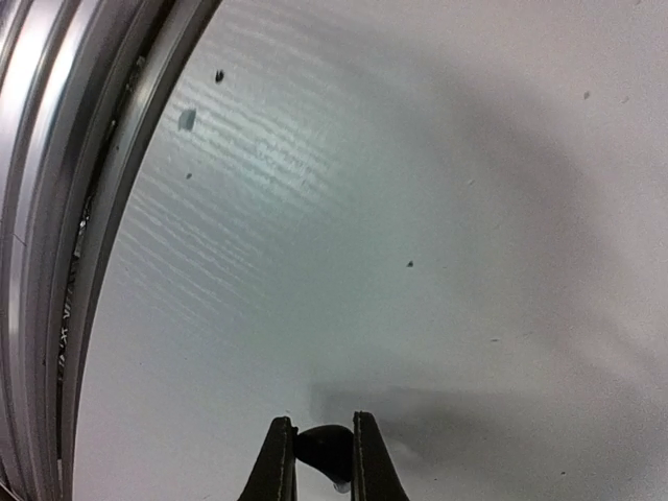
**Question:** Camera distance of the spot at [323, 332]?
**Answer:** approximately 10.3 cm

**Question:** Camera distance of the spot at [176, 320]?
**Answer:** approximately 11.0 cm

**Question:** Camera distance of the spot at [496, 197]?
**Answer:** approximately 8.6 cm

**Question:** Camera distance of the spot at [100, 199]?
**Answer:** approximately 11.0 cm

**Question:** Camera distance of the spot at [451, 152]?
**Answer:** approximately 8.5 cm

**Question:** Camera distance of the spot at [268, 165]?
**Answer:** approximately 9.3 cm

**Question:** What's the as-the-crow-flies distance from the spot at [451, 152] to the spot at [176, 320]?
**Answer:** approximately 9.8 cm

**Question:** How far into the scene is the spot at [539, 151], counting from the camera?
**Answer:** approximately 8.1 cm

